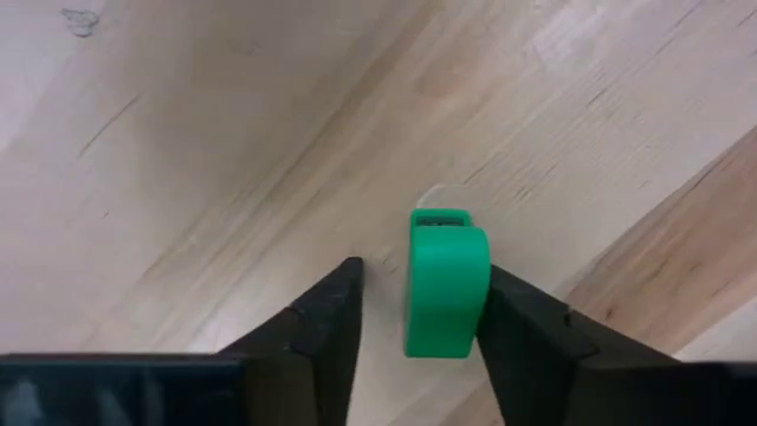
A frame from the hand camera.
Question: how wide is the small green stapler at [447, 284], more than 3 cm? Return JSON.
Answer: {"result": false}

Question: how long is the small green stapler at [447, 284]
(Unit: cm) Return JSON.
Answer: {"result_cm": 3.6}

